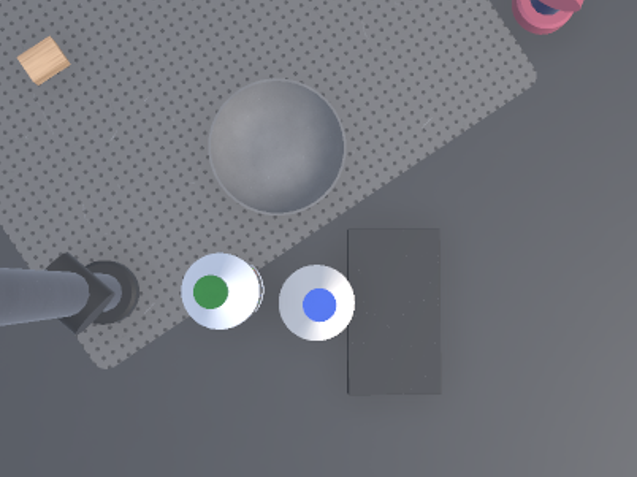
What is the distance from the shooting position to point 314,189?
118.3 centimetres

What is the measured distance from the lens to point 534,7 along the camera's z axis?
3.867ft

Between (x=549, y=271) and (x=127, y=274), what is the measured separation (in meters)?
0.496

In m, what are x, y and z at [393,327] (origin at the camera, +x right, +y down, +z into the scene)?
(0.088, 0.103, 1.175)

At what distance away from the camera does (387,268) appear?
3.864 feet

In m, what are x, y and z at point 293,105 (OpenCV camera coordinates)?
(-0.029, -0.156, 1.193)

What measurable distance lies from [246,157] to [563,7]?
399mm

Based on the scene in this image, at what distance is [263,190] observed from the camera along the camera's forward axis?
3.910 ft

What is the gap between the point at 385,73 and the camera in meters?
1.211

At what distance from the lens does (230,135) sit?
1.189 meters

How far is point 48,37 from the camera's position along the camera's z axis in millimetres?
1178

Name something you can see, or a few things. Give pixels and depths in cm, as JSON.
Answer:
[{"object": "bottle", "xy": [219, 290], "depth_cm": 89.4}, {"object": "block", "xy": [43, 61], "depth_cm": 117.7}, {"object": "bowl", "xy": [276, 146], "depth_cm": 119.9}]

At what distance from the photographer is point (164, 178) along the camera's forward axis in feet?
3.932
